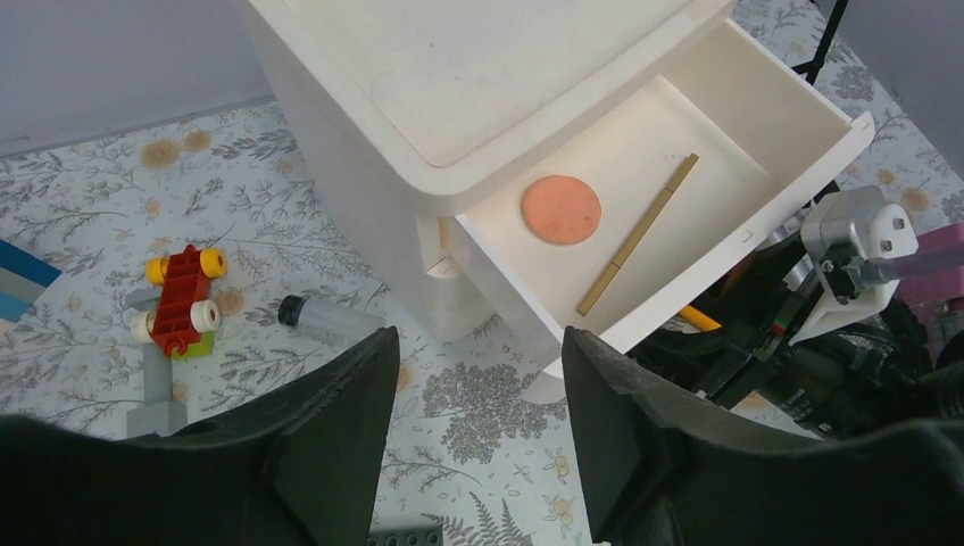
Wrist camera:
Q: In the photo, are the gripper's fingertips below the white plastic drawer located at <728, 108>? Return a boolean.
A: true
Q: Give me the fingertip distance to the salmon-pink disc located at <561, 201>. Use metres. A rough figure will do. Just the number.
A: 0.20
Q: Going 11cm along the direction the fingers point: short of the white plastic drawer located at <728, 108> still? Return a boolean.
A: true
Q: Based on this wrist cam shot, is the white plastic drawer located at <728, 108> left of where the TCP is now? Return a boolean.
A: false
